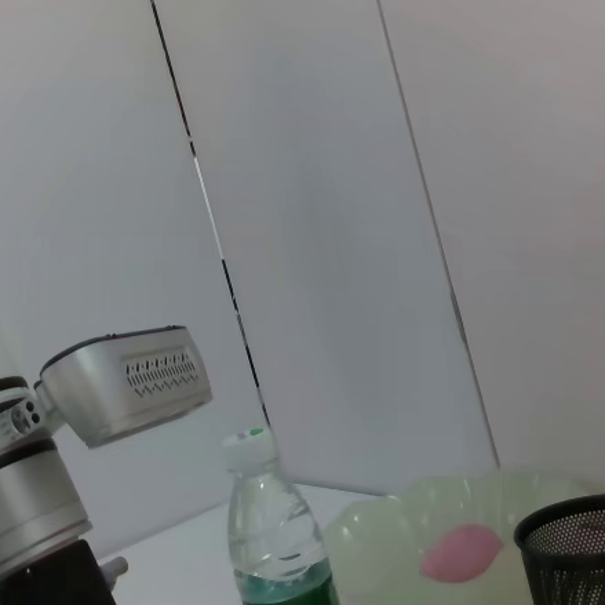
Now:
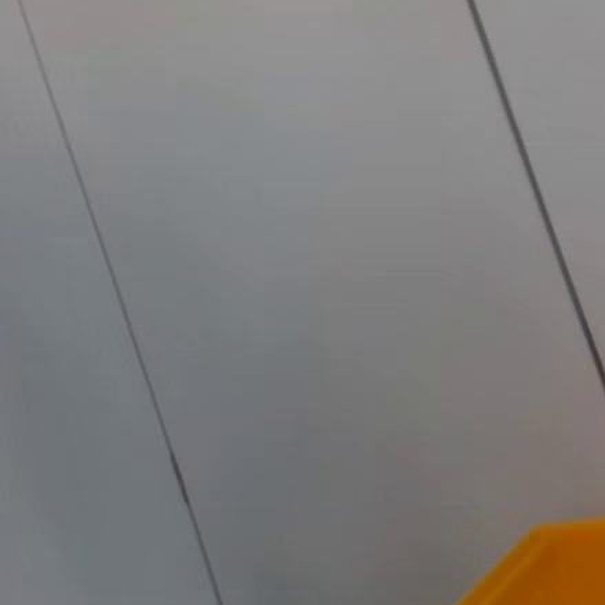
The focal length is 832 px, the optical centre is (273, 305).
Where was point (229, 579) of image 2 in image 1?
[502, 420]
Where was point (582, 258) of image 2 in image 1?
out of view
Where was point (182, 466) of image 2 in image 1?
[462, 304]
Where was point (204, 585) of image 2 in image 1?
[475, 422]
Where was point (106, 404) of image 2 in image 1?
[386, 235]
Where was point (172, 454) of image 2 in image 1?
[452, 291]
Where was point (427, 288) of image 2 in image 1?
out of view
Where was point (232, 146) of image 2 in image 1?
out of view
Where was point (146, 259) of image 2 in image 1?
[442, 83]
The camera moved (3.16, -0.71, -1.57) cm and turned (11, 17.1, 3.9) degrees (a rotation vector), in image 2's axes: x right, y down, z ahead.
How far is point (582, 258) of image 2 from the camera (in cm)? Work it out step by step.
In image 1: out of view, so can't triangulate
Estimated depth ≈ 51.5 cm
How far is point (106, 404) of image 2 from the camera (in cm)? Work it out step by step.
In image 1: (386, 235)
Lens distortion: small
Corrected for the turn = (386, 235) rotated by (-11, -17.1, -3.9) degrees = (136, 397)
Parallax in x = 136 - 106 = 30 px
Pixels from centre = 136 - 273 = -137 px
Depth = (focal length × move right - pixels from centre × move ahead) / parallax = (832 × 3.16 - (-137) × (-1.57)) / 30 = (2629.12 - 215.09) / 30 = 2414.03 / 30 = 80.5 cm
